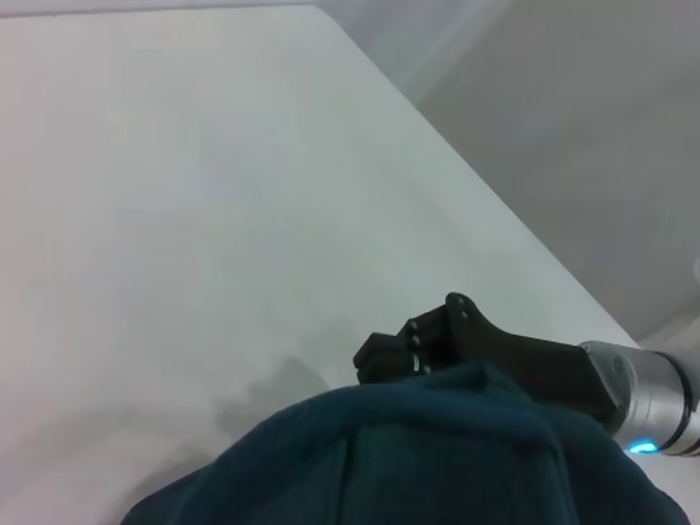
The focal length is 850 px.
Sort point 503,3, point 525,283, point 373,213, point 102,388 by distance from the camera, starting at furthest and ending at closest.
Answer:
point 503,3 > point 525,283 > point 373,213 > point 102,388

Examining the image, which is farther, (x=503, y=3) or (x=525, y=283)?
(x=503, y=3)

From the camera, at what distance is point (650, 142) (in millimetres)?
1557

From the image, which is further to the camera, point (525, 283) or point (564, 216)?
point (564, 216)

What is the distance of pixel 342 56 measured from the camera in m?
0.809

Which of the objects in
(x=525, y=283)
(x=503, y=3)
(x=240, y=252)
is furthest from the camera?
(x=503, y=3)

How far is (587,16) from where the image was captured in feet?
4.931

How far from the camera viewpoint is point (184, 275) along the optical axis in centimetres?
47.0

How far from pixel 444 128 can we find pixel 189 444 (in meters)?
1.342

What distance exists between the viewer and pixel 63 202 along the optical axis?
441 mm

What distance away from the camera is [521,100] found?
1599mm

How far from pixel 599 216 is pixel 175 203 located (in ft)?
4.215

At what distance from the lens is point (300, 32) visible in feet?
2.537

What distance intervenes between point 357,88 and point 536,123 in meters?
0.897

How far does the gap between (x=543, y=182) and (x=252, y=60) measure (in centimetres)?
107.4

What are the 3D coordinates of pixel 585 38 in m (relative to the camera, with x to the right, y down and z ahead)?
(0.419, -0.398, 1.519)

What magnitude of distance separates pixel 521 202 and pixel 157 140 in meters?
1.242

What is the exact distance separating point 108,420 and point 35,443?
0.119 ft

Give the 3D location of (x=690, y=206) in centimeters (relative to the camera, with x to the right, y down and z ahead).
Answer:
(63.5, -10.4, 158.6)

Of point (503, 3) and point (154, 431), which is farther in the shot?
point (503, 3)

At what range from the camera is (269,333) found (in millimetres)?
489

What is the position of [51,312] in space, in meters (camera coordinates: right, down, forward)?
(-0.136, 0.023, 0.393)

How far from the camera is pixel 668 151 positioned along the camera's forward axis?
1.554 metres
